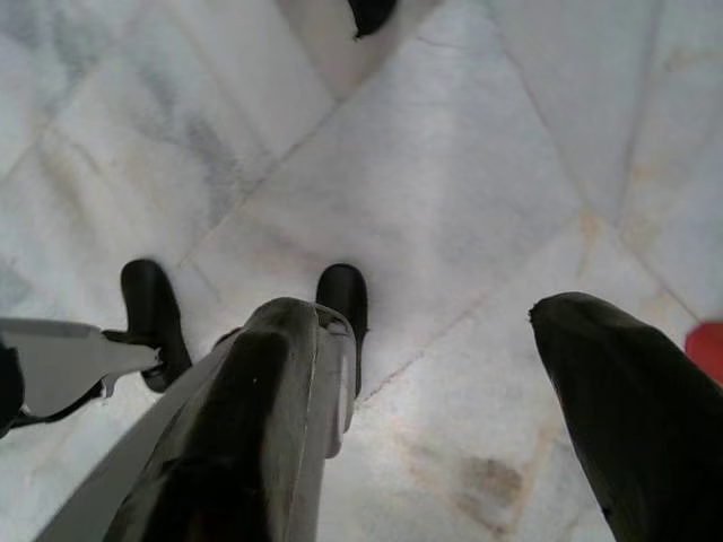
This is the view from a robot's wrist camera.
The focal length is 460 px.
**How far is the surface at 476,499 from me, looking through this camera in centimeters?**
64.2 centimeters

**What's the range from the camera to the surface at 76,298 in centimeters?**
67.5 centimeters

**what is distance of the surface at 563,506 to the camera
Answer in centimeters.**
63.1 centimeters

